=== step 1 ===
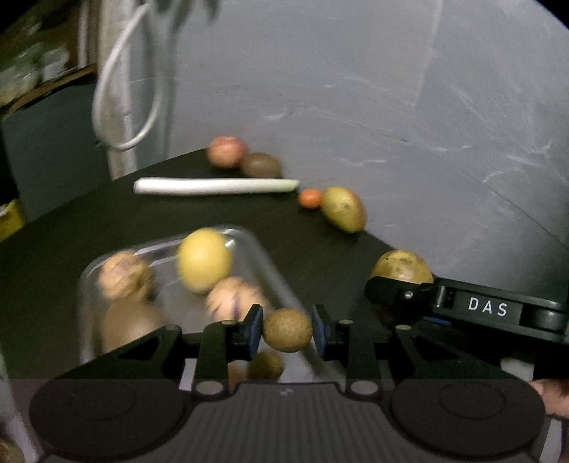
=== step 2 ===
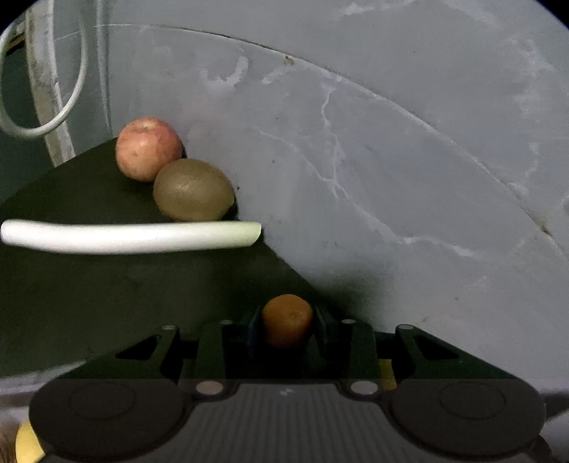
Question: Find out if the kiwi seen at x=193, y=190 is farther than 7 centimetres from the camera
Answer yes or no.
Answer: yes

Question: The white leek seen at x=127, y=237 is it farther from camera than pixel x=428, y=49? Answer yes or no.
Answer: yes

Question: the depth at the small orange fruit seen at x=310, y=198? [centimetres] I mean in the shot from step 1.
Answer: It's 37.1 centimetres away.

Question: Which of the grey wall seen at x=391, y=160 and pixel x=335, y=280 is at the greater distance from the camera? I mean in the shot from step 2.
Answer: I think pixel x=335, y=280.

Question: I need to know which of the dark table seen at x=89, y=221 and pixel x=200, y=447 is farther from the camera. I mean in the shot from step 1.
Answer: The dark table seen at x=89, y=221, by depth.

